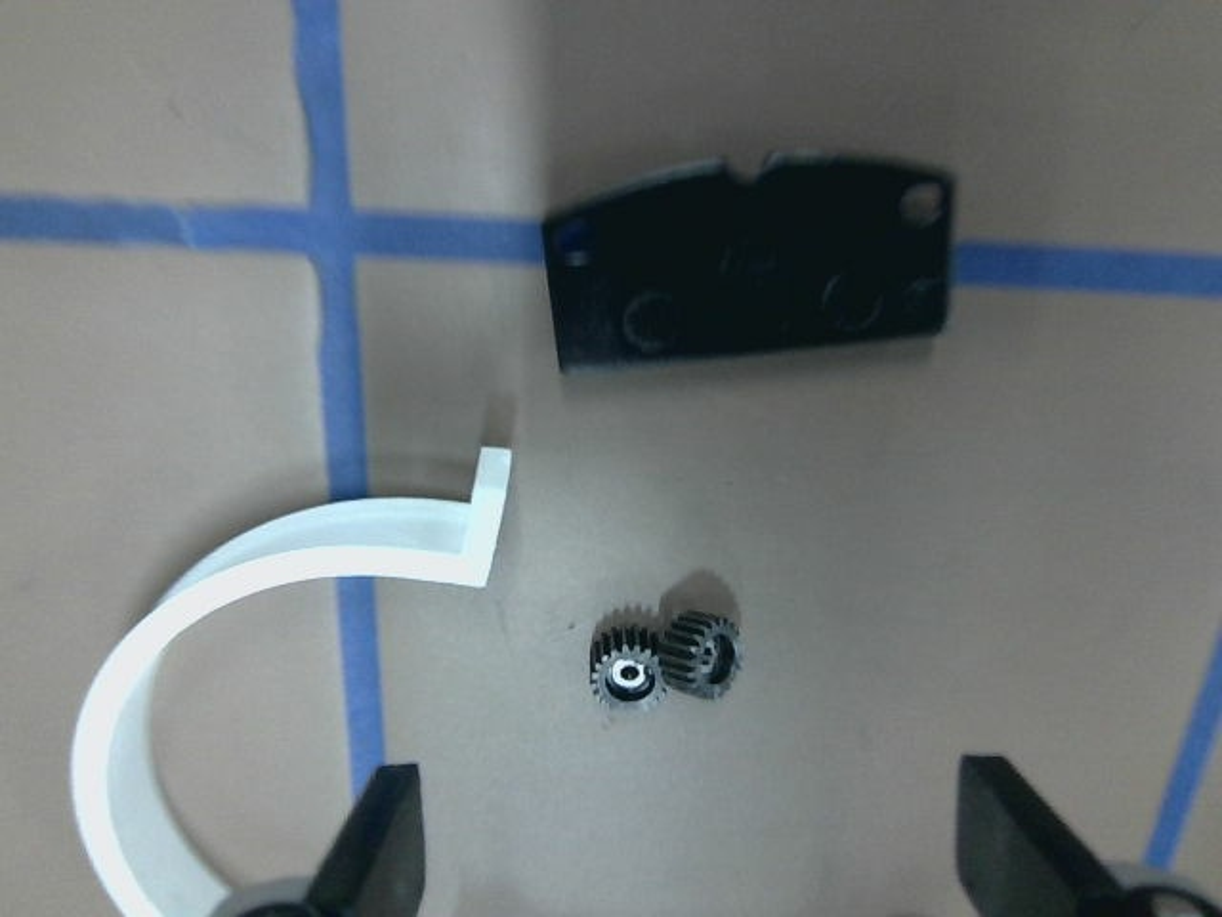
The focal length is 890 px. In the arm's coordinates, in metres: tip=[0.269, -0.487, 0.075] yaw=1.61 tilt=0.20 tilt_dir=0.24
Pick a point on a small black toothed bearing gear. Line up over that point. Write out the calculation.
Small black toothed bearing gear: pixel (697, 648)
Going straight down, the gripper lands at: (653, 592)
Gap right in the image ≈ 0.011 m
Gap up in the image ≈ -0.010 m
Image right, in the arm's axes = (cos(yaw), sin(yaw)) = (cos(1.61), sin(1.61)) = (-0.039, 0.999)
Image up, in the arm's axes = (-sin(yaw), cos(yaw)) = (-0.999, -0.039)
Move = gap right * image right + gap up * image up = 0.011 * (-0.039, 0.999) + (-0.010) * (-0.999, -0.039) = (0.010, 0.011) m
Goal = tip + move = (0.269, -0.487) + (0.010, 0.011) = (0.279, -0.476) m
Distance to move = sqrt(0.010^2 + 0.011^2) = 0.015 m
Lined up to begin with (within 0.02 m)? 0.015 < 0.02, so yes
